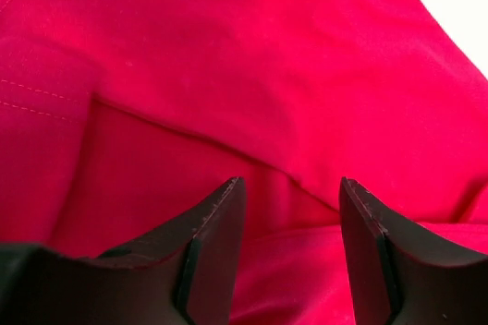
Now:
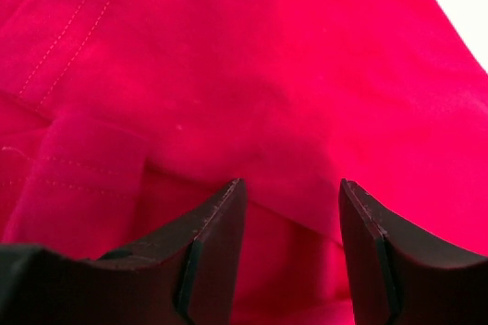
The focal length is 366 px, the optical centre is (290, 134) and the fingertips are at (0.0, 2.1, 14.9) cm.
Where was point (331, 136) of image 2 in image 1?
[282, 76]
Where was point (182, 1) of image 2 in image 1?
out of view
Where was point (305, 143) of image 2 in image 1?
[256, 82]
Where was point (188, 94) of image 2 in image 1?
[137, 32]
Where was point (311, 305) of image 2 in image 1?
[264, 233]
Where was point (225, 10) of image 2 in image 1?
out of view
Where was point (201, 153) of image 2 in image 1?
[151, 90]
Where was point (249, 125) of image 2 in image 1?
[199, 63]
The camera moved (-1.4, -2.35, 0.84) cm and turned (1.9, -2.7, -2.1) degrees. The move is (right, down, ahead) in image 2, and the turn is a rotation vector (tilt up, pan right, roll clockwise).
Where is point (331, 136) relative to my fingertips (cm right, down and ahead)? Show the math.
In image 1: (282, 76)
Lens distortion: small
Without the rotation = (282, 76) rotated by (-1.9, 2.7, 2.1) degrees = (301, 88)
Parallax in y = 88 - 136 = -48 px
Pixels from centre = 88 - 134 = -46 px
Depth = (focal length × move down - pixels from centre × move ahead) / parallax = (366 × (-2.35) - (-46) × 0.84) / (-48) = (-860.1 - (-38.64)) / (-48) = -821.46 / (-48) = 17.1 cm
Right of the camera = (x - centre x) × depth / focal length = (331 - 290) × 17.1 / 366 = 1.9 cm
Down from the camera = (y - centre y) × depth / focal length = (136 - 134) × 17.1 / 366 = 0.1 cm
Offset = (right, down, depth) - fingertips = (1.9, 0.1, 17.1) - (0.0, 2.1, 14.9) = (1.9, -2.0, 2.2) cm
Is that point where the fingertips would close? no
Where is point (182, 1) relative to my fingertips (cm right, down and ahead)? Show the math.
In image 1: out of view, so can't triangulate
Depth ≈ 14.3 cm
Right of the camera = (x - centre x) × depth / focal length = (182 - 290) × 14.3 / 366 = -4.2 cm
Down from the camera = (y - centre y) × depth / focal length = (1 - 134) × 14.3 / 366 = -5.2 cm
Offset = (right, down, depth) - fingertips = (-4.2, -5.2, 14.3) - (0.0, 2.1, 14.9) = (-4.2, -7.3, -0.6) cm
Is that point where the fingertips would close? no
